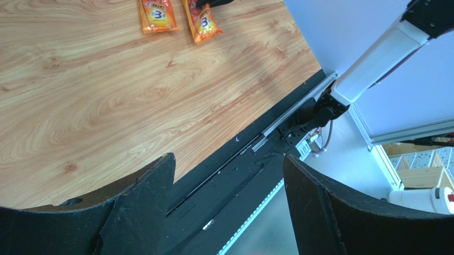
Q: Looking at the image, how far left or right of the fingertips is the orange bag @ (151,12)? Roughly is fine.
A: 16 centimeters left.
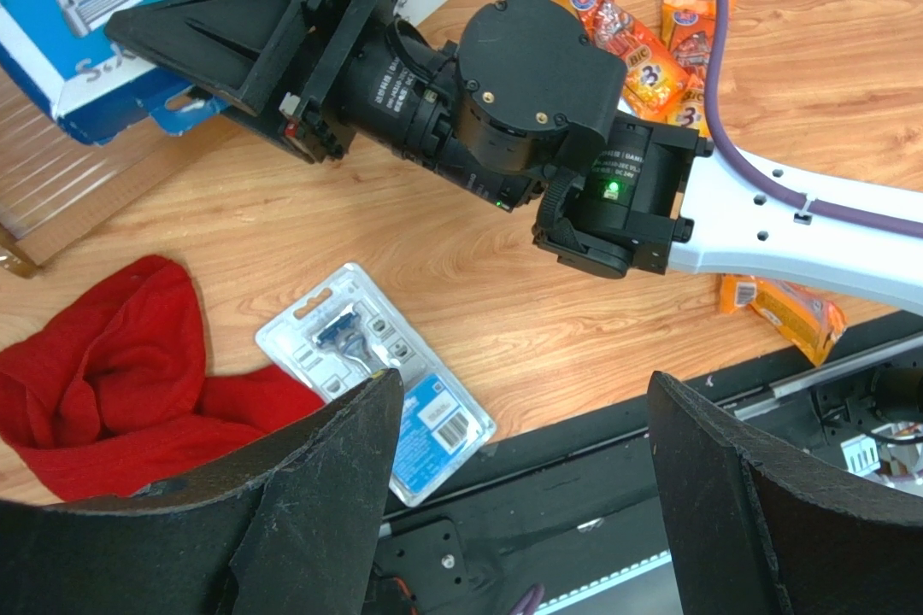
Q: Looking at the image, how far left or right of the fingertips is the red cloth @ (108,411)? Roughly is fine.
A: 29 centimeters left.
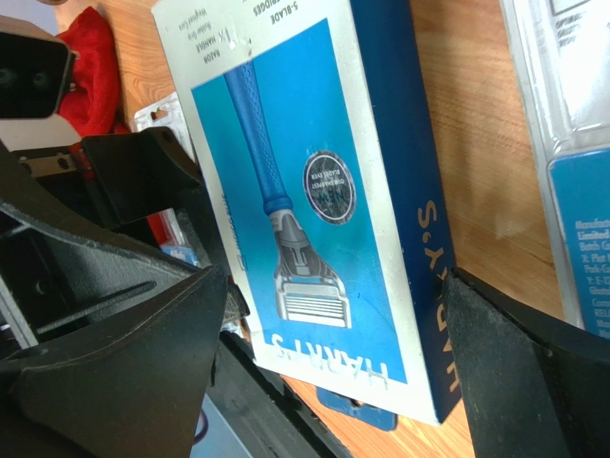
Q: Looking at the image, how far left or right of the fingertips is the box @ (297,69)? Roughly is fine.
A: 1 centimeter left.
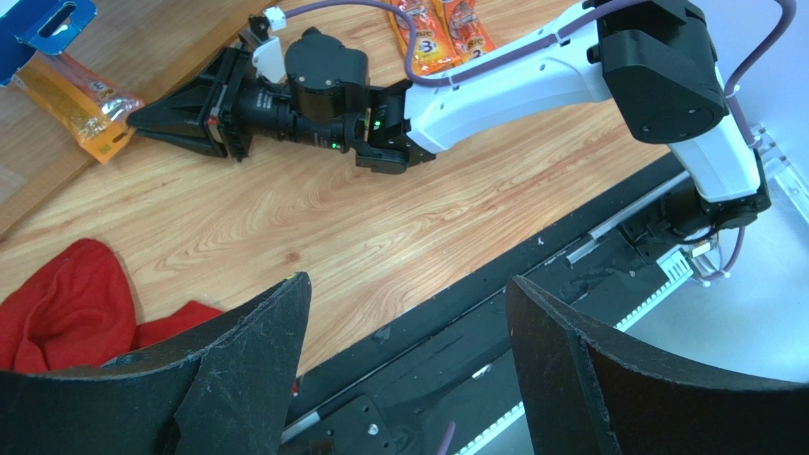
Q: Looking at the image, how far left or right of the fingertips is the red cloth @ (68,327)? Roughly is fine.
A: 31 centimeters left.
